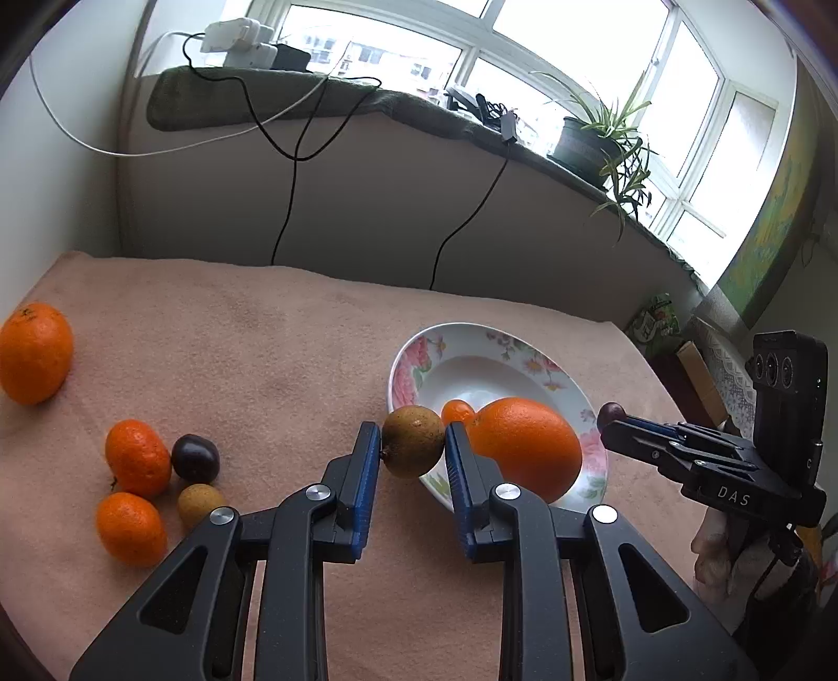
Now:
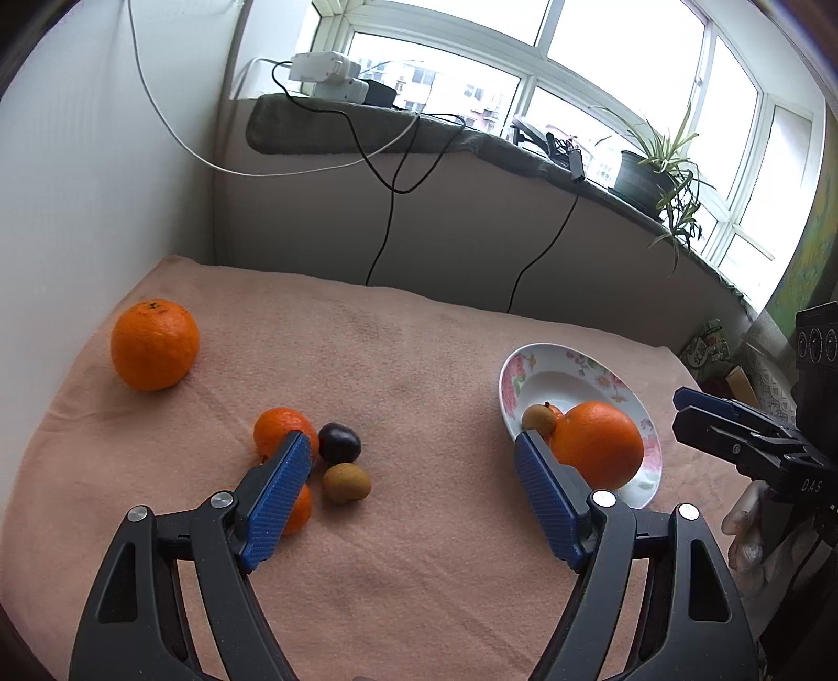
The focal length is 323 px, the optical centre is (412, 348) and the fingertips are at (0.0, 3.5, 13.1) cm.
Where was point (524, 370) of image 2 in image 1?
[428, 357]
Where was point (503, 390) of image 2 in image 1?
[395, 384]
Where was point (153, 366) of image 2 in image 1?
[24, 378]
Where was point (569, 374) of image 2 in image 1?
[491, 358]
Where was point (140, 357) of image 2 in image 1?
[13, 370]
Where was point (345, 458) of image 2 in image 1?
[202, 477]
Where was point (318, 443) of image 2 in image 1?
[168, 460]
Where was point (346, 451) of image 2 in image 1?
[202, 469]
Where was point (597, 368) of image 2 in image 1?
[525, 349]
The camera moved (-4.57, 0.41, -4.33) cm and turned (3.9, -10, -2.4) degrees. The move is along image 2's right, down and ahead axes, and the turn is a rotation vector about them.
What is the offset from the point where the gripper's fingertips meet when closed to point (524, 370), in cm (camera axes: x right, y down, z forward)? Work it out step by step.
Match in image 1: (428, 357)
Lens distortion: too large to triangulate
Estimated depth ≈ 26.8 cm
Right of the camera ≈ 9.7 cm
Down from the camera ≈ 1.9 cm
Offset = (right, down, depth) − fingertips = (9.7, 1.9, 26.8) − (0.0, 3.5, 13.1) = (9.7, -1.6, 13.7) cm
Is that point where the fingertips would close? no
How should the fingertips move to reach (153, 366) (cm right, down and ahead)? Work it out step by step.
Match in image 1: (24, 378)
Lens distortion: too large to triangulate
Estimated depth ≈ 16.1 cm
Right of the camera ≈ -17.1 cm
Down from the camera ≈ 1.2 cm
Offset = (right, down, depth) − fingertips = (-17.1, 1.2, 16.1) − (0.0, 3.5, 13.1) = (-17.1, -2.3, 3.0) cm
Is that point where the fingertips would close? no
